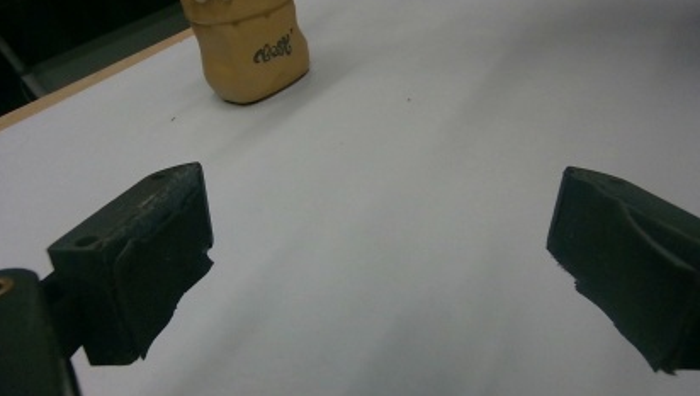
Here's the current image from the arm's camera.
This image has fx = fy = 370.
Depth estimate for the white table at column 401, row 162, please. I need it in cm. Number only. Answer: 20.6
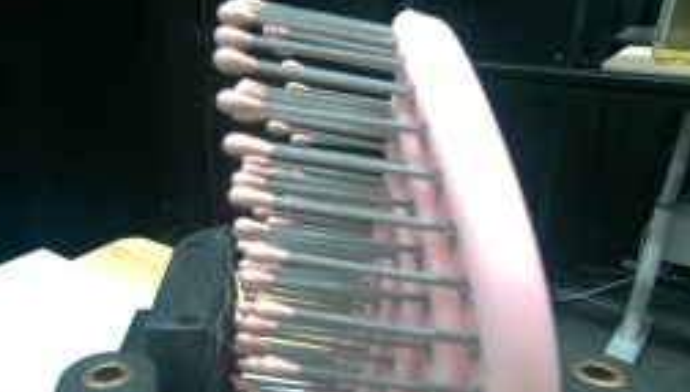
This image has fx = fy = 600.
Depth estimate for pixel column 88, row 204, please. I need it in cm. Number only. Answer: 127.7
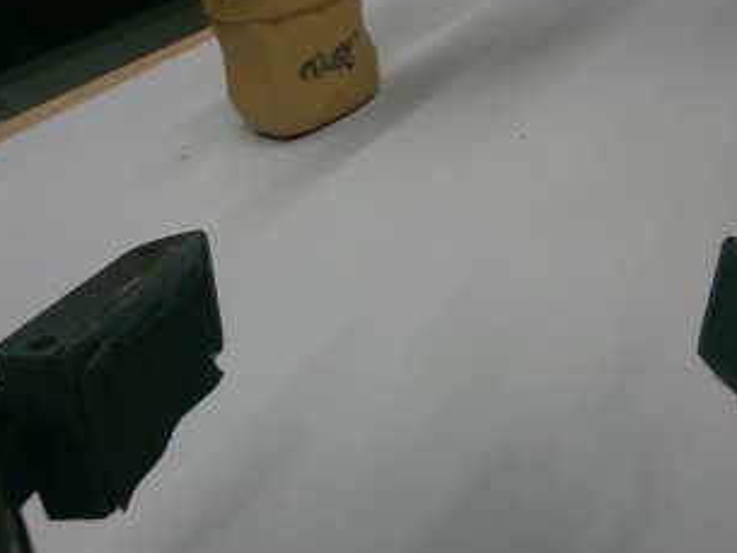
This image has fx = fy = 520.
Depth estimate for the cup at column 291, row 54, please. I need it in cm. Number only. Answer: 25.4
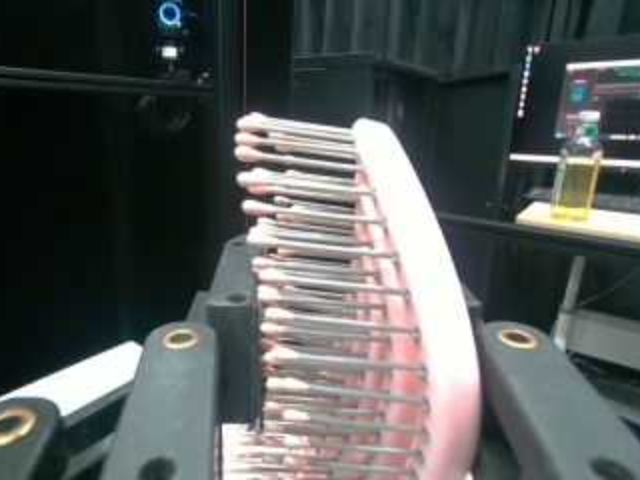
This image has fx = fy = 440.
Depth estimate for the bottle at column 581, row 167, please. I need it in cm. Number only. Answer: 103.0
